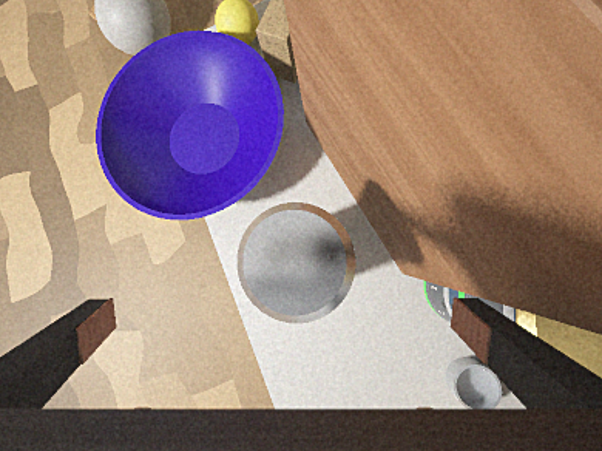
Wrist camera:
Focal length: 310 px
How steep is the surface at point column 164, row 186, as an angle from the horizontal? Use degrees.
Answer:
Approximately 40°
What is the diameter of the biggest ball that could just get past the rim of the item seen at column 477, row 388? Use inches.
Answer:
Approximately 1.1 inches
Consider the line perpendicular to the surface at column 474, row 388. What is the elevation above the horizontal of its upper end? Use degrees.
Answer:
Approximately 90°
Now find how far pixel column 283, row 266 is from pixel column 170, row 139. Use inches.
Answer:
Approximately 8.3 inches
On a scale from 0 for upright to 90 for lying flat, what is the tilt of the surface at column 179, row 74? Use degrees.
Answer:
Approximately 50°
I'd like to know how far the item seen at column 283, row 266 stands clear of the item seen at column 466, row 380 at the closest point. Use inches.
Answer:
Approximately 4.1 inches
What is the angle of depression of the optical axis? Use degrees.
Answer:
Approximately 83°
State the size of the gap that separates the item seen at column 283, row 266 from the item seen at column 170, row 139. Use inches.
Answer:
Approximately 1.5 inches
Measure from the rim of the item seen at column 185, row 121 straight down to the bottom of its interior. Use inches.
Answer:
Approximately 1.5 inches
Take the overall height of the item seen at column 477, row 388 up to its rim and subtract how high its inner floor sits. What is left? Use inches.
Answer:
Approximately 0.5 inches
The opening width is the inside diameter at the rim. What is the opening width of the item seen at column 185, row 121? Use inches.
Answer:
Approximately 6.0 inches
